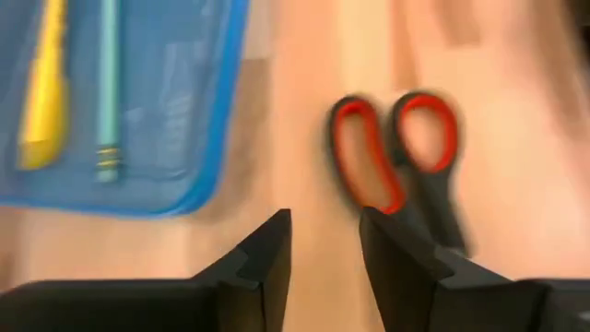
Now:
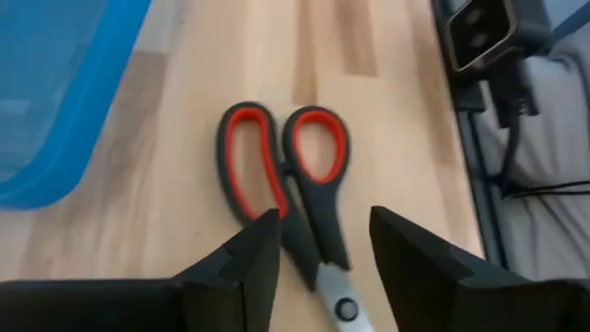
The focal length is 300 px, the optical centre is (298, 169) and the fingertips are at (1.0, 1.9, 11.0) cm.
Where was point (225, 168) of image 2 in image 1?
[337, 162]
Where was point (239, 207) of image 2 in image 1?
[354, 200]
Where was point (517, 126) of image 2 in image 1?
out of view
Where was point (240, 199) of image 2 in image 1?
[354, 192]
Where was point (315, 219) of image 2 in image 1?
[433, 208]
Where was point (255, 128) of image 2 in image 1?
[361, 121]
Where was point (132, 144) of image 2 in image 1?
[251, 150]
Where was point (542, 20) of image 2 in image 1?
out of view
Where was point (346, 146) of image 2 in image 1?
[455, 129]
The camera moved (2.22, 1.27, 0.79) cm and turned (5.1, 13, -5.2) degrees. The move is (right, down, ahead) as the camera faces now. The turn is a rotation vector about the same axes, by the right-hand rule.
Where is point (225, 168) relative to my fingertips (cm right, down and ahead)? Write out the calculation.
Match in image 1: (337, 162)
Lens distortion: small
Without the rotation = (337, 162) rotated by (-5.1, -13, 5.2) degrees = (268, 189)
Parallax in x = 268 - 225 = 43 px
Pixels from centre = 268 - 298 = -30 px
Depth = (focal length * move right - pixels from centre * move ahead) / parallax = (300 * 2.22 - (-30) * 0.79) / 43 = (666 - (-23.7)) / 43 = 689.7 / 43 = 16.0 cm
Right of the camera = (x - centre x) * depth / focal length = (225 - 298) * 16.0 / 300 = -3.9 cm
Down from the camera = (y - centre y) * depth / focal length = (168 - 169) * 16.0 / 300 = -0.1 cm
From the fingertips = (right, down, depth) - fingertips = (-3.9, -0.1, 16.0) - (1.0, 1.9, 11.0) = (-4.9, -2.0, 5.0) cm
If I closed now, would that point be between the fingertips? no
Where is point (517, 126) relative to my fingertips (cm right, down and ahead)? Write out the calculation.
Match in image 1: out of view, so can't triangulate
Depth ≈ 17.7 cm
Right of the camera ≈ 13.2 cm
Down from the camera ≈ -2.5 cm
From the fingertips = (right, down, depth) - fingertips = (13.2, -2.5, 17.7) - (1.0, 1.9, 11.0) = (12.2, -4.4, 6.7) cm
If I closed now, would that point be between the fingertips? no
